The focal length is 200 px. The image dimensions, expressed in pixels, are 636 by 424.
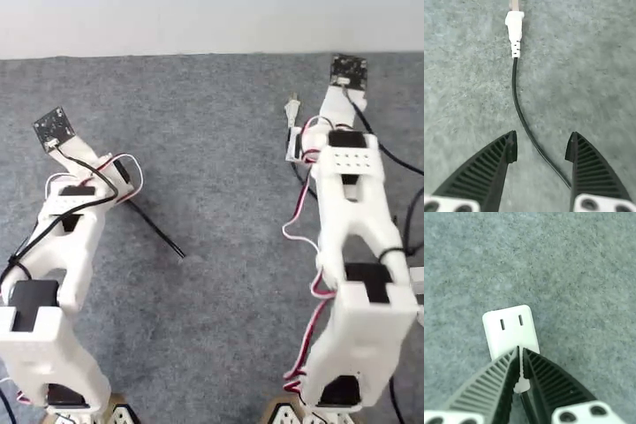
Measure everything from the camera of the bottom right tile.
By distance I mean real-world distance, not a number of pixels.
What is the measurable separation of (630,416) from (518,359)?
0.119 m

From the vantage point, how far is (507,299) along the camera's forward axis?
157 mm

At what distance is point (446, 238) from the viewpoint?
0.498 feet

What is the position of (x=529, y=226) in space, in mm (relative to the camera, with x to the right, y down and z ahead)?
(-1, -81, 179)

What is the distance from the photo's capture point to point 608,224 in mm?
213

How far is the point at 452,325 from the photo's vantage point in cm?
14.0

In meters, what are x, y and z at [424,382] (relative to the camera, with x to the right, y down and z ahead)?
(-0.065, 0.040, 0.127)

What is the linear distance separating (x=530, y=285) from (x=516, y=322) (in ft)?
0.123

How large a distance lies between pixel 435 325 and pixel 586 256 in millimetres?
146

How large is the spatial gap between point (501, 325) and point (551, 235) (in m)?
0.101

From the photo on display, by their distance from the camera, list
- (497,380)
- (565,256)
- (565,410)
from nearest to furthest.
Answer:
(565,410)
(497,380)
(565,256)

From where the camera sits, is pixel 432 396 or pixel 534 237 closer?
pixel 432 396

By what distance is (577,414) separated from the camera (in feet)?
0.232

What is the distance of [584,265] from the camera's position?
0.622ft

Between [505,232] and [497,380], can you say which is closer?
[497,380]

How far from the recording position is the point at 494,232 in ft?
0.547

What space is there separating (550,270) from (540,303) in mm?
33

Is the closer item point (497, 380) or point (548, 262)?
point (497, 380)

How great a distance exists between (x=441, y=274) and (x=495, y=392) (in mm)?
98

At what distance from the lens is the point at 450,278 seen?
0.481 ft

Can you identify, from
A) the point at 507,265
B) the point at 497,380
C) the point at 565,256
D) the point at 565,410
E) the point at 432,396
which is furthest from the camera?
the point at 565,256

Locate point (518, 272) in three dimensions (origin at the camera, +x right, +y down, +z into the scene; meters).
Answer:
(-0.010, -0.037, 0.165)

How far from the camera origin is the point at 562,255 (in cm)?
18.4
